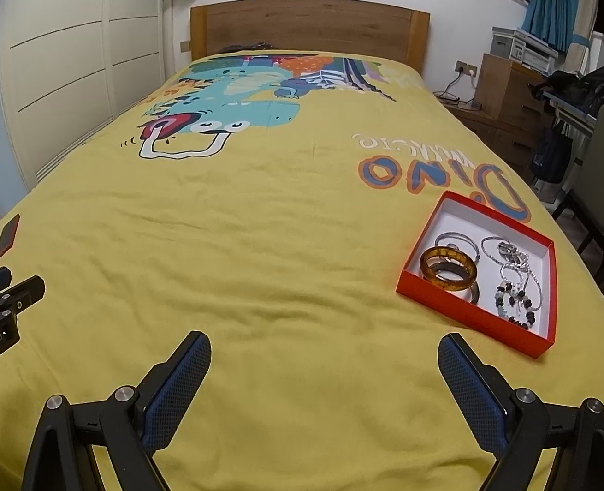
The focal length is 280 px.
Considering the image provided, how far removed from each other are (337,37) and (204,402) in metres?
1.924

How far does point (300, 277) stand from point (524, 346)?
0.888 feet

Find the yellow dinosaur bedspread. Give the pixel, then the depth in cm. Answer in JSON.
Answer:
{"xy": [271, 263], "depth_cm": 33.5}

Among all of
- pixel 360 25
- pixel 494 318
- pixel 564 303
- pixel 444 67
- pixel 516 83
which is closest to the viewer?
pixel 494 318

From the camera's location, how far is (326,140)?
591 mm

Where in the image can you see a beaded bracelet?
(513, 304)

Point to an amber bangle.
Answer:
[450,268]

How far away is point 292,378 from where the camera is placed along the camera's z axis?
23.3cm

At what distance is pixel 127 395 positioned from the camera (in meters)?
0.064

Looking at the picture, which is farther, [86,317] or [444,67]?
[444,67]

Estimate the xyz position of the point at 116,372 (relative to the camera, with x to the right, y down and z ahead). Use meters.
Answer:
(-0.198, 0.130, 0.230)

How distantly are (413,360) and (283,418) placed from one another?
0.432ft

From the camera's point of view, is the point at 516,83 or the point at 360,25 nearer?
the point at 516,83

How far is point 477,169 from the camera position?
1.764 feet

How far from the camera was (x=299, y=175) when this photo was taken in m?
0.479

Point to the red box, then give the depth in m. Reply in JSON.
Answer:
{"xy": [470, 315], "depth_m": 0.258}

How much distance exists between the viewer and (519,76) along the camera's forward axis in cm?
109.1

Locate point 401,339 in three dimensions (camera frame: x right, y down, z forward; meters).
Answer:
(0.099, 0.094, 0.263)

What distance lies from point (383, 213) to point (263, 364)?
275 millimetres

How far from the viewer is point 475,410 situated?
0.218 feet

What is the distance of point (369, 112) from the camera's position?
79.6cm
